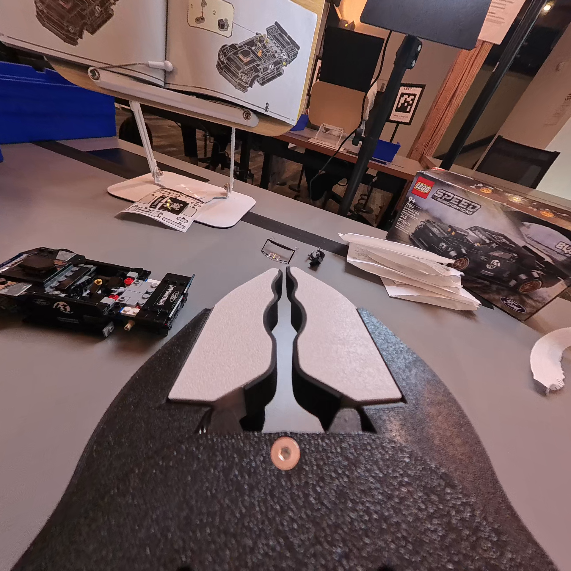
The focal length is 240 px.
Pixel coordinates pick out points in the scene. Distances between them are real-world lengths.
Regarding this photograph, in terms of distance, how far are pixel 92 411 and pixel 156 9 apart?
1.402 ft

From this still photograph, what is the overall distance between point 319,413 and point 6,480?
0.186 meters

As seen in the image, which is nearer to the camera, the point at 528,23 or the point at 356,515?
the point at 356,515

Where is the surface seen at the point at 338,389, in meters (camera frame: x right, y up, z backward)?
(0.015, -0.029, -0.066)

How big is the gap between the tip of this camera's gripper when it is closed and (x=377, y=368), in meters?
0.084

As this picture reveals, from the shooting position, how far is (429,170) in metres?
0.415

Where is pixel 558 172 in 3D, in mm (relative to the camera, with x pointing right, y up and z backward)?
(3740, 1557, -3287)

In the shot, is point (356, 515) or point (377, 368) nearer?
point (356, 515)

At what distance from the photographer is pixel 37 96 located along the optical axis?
46.3cm

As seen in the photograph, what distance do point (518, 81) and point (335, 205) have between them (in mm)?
4314

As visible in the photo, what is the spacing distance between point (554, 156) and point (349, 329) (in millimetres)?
2810

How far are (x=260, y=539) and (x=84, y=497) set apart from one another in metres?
0.036

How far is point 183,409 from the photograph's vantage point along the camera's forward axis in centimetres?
6.2

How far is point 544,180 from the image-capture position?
11.104 ft

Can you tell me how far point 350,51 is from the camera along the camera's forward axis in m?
1.202

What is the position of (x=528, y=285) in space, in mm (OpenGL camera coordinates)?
(360, 1, -356)

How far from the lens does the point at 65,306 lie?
0.641 feet

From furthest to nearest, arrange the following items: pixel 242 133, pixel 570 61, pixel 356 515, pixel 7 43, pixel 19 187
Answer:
pixel 570 61 > pixel 242 133 > pixel 19 187 > pixel 7 43 > pixel 356 515

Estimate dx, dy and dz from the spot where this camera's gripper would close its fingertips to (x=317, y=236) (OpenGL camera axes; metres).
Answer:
(0.061, 0.083, -0.307)

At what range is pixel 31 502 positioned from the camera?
0.127 meters

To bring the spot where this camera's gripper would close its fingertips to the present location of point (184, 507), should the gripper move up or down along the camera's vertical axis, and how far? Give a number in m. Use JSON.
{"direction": "down", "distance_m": 0.047}

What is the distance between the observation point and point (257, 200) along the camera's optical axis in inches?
20.48

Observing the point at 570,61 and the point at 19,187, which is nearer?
the point at 19,187

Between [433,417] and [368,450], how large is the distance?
22 millimetres

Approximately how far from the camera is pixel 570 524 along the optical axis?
176 mm

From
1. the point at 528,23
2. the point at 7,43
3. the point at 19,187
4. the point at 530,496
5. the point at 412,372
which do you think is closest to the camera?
the point at 412,372

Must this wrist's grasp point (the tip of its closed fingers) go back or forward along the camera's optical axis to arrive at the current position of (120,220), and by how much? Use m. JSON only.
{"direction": "forward", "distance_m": 0.203}
